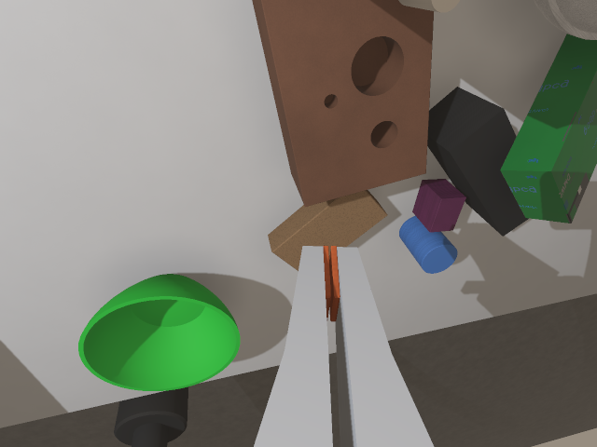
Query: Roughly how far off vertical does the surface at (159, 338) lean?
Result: roughly 35°
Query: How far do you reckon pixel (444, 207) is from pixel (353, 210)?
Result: roughly 0.084 metres
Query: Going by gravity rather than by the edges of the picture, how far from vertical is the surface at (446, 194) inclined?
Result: roughly 2°
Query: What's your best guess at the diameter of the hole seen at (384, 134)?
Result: roughly 0.020 metres
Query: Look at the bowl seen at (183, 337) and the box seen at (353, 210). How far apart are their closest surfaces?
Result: roughly 0.064 metres
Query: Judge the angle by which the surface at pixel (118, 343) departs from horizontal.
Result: roughly 61°
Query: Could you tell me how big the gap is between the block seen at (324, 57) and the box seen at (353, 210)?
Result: roughly 0.008 metres
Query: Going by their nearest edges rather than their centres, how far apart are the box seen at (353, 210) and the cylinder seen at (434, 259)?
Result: roughly 0.047 metres
